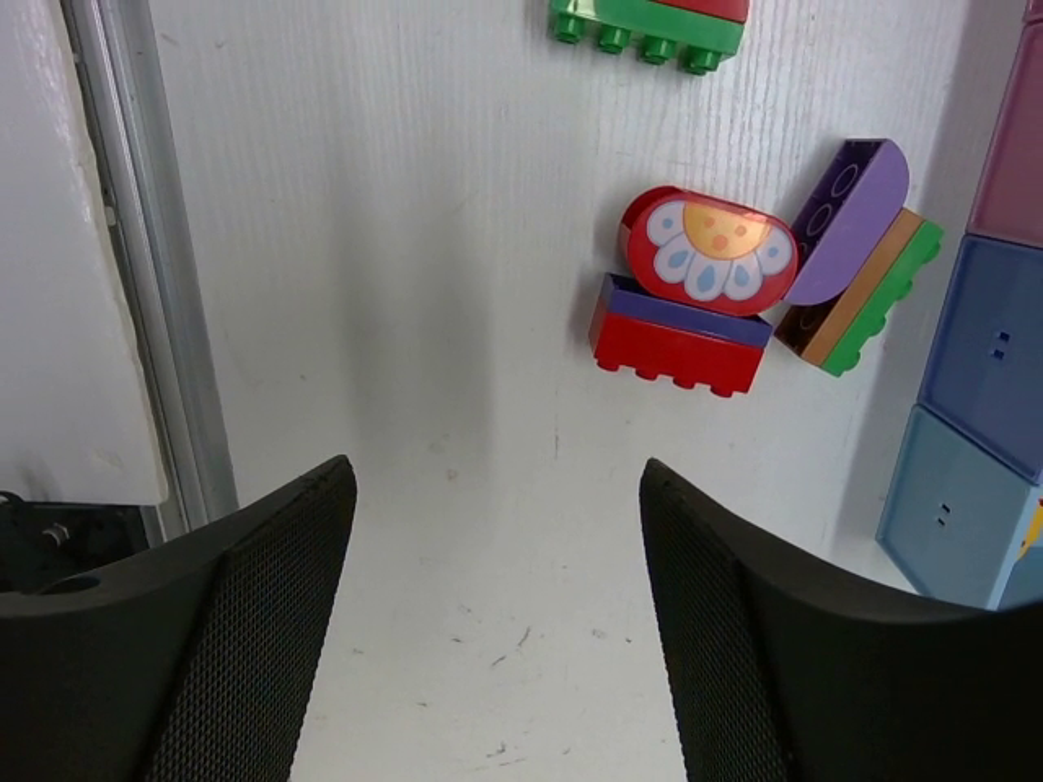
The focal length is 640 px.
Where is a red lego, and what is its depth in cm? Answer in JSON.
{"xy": [693, 359], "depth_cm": 24.9}
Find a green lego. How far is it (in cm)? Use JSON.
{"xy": [921, 251], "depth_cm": 23.1}
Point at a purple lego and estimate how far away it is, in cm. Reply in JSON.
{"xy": [849, 212], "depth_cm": 22.6}
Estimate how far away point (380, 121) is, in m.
0.25
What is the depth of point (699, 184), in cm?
25.4
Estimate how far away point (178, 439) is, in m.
0.30
